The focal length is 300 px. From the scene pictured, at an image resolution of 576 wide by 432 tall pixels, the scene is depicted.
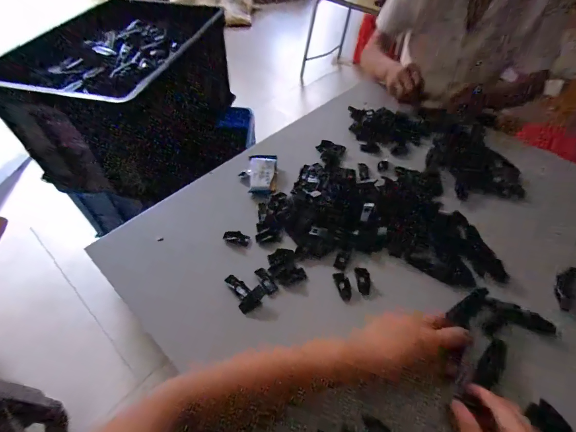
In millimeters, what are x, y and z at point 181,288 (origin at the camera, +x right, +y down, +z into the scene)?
(-160, 108, 455)

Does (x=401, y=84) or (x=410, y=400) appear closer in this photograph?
(x=410, y=400)

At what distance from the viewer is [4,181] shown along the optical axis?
102.1cm

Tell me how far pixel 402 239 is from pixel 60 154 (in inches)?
29.79

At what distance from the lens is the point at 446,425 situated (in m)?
0.299

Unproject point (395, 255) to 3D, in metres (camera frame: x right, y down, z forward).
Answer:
(0.156, 0.057, 0.439)

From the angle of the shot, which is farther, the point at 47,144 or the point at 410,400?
the point at 47,144

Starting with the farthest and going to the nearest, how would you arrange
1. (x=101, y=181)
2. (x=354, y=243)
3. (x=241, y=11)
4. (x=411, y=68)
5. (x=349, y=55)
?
(x=241, y=11), (x=349, y=55), (x=101, y=181), (x=411, y=68), (x=354, y=243)

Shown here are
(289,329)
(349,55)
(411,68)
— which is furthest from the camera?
(349,55)

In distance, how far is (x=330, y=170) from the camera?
1.819 ft

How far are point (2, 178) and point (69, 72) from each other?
1.890ft

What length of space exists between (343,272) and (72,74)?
0.765m

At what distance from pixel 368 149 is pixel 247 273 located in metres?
0.348

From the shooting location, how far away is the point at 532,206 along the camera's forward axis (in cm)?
47.8

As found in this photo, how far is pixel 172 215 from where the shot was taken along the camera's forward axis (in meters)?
0.479

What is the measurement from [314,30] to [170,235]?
1.650 m

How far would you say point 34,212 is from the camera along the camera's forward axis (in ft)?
3.606

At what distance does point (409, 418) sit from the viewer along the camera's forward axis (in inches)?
12.41

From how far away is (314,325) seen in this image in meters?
0.404

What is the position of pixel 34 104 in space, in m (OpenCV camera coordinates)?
(-0.493, -0.218, 0.589)

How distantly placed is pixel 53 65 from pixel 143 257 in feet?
1.837

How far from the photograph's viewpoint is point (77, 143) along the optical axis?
698mm

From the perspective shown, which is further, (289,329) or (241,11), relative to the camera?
(241,11)
